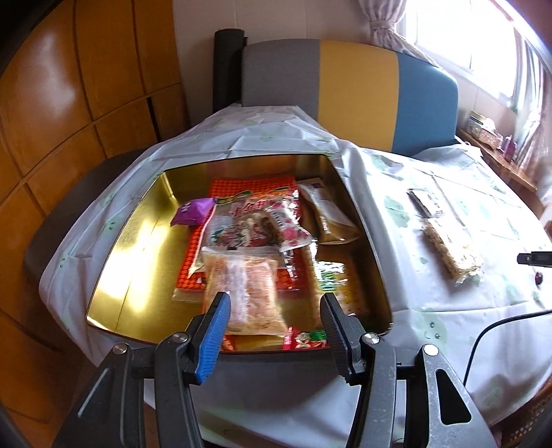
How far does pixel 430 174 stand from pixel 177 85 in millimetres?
1410

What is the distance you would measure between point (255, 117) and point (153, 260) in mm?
608

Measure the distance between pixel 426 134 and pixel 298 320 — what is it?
1.077 metres

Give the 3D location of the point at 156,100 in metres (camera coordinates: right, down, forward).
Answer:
(-0.648, -0.777, 0.850)

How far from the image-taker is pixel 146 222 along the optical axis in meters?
0.267

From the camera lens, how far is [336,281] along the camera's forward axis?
0.179 meters

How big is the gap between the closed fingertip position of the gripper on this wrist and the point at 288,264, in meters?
0.078

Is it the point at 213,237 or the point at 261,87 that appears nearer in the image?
the point at 213,237

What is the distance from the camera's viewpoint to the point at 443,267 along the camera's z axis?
21.3 cm

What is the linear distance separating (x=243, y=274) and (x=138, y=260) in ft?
0.558

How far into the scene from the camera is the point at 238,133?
49.8 centimetres

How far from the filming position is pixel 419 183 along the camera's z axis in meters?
0.343

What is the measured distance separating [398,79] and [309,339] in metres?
1.076

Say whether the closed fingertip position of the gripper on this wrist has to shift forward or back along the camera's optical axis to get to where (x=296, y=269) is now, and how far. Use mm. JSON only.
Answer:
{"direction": "forward", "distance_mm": 73}

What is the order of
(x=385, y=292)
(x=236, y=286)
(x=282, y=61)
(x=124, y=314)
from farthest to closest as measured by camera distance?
(x=282, y=61) → (x=124, y=314) → (x=236, y=286) → (x=385, y=292)

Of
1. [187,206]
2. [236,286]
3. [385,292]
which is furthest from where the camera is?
[187,206]

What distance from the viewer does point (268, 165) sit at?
12.50 inches

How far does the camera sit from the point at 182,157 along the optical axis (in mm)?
447

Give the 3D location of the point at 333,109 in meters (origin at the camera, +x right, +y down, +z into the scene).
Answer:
(0.269, -0.594, 0.803)

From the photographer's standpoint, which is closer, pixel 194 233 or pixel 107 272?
pixel 107 272

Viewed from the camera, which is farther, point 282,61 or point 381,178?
point 282,61

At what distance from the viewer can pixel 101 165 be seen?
56.0 centimetres

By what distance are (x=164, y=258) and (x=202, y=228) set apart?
64 millimetres

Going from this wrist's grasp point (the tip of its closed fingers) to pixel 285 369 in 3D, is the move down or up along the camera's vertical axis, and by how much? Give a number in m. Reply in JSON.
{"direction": "down", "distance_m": 0.076}

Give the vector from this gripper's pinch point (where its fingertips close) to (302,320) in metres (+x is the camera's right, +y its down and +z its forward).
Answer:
(0.025, 0.035, 0.044)

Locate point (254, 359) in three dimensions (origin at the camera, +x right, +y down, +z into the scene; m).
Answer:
(-0.017, 0.104, 0.163)

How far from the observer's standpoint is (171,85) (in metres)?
0.923
